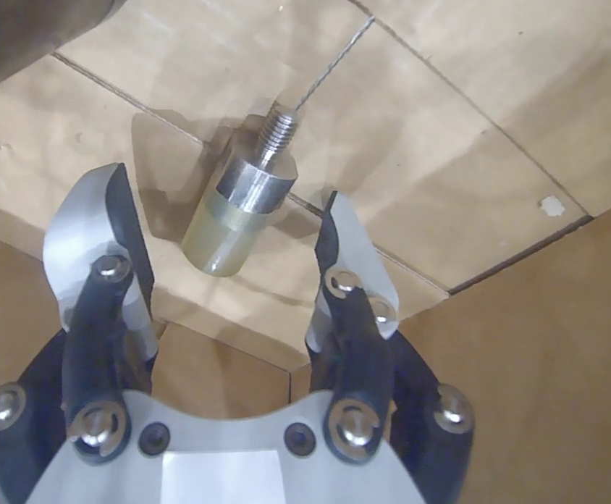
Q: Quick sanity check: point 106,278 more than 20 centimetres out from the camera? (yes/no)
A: no
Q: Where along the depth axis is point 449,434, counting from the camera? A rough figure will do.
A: 8 centimetres
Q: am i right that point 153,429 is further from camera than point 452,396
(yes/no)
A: no
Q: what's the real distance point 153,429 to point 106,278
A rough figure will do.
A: 4 centimetres
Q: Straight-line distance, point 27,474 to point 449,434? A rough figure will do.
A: 8 centimetres
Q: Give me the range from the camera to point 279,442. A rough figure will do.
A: 7 centimetres
